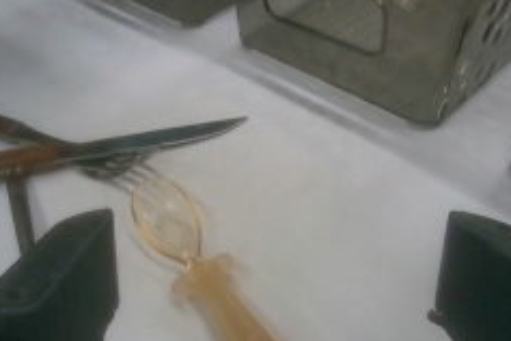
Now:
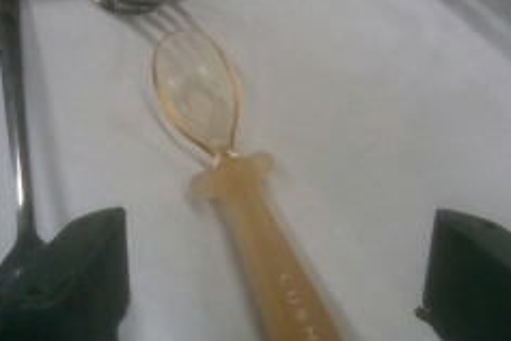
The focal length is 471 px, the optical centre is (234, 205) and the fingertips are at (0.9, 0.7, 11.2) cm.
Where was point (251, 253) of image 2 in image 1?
[225, 330]
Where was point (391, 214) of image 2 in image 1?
[333, 282]
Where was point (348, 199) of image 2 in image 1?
[297, 277]
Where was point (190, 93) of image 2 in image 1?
[163, 223]
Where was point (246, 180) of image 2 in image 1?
[214, 276]
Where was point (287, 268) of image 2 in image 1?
[253, 332]
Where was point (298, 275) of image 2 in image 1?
[263, 335]
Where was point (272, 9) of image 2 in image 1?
[217, 155]
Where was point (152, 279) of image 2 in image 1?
out of view
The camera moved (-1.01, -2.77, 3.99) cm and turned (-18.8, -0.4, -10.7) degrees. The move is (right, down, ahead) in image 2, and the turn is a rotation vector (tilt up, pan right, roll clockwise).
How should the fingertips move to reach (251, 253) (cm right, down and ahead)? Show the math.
Match in image 1: (225, 330)
Lens distortion: small
Without the rotation = (225, 330) rotated by (18.8, 0.4, 10.7) degrees = (220, 170)
Parallax in y = 170 − 253 = -83 px
Pixels from centre = 170 − 205 = -35 px
Depth = (focal length × move down − pixels from centre × move ahead) / parallax = (471 × (-2.77) − (-35) × 3.99) / (-83) = (-1304.67 − (-139.65)) / (-83) = -1165.02 / (-83) = 14.0 cm
Right of the camera = (x − centre x) × depth / focal length = (251 − 234) × 14.0 / 471 = 0.5 cm
Down from the camera = (y − centre y) × depth / focal length = (253 − 205) × 14.0 / 471 = 1.4 cm
From the fingertips = (right, down, depth) − fingertips = (0.5, 1.4, 14.0) − (0.9, 0.7, 11.2) = (-0.4, 0.7, 2.8) cm
Is that point where the fingertips would close? no
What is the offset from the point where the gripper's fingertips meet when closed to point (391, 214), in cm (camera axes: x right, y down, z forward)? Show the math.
Match in image 1: (333, 282)
Lens distortion: small
Without the rotation = (333, 282) rotated by (18.8, 0.4, 10.7) degrees = (334, 144)
Parallax in y = 144 − 214 = -70 px
Pixels from centre = 144 − 205 = -61 px
Depth = (focal length × move down − pixels from centre × move ahead) / parallax = (471 × (-2.77) − (-61) × 3.99) / (-70) = (-1304.67 − (-243.39)) / (-70) = -1061.28 / (-70) = 15.2 cm
Right of the camera = (x − centre x) × depth / focal length = (391 − 234) × 15.2 / 471 = 5.1 cm
Down from the camera = (y − centre y) × depth / focal length = (214 − 205) × 15.2 / 471 = 0.3 cm
From the fingertips = (right, down, depth) − fingertips = (5.1, 0.3, 15.2) − (0.9, 0.7, 11.2) = (4.2, -0.4, 4.0) cm
Is that point where the fingertips would close? no
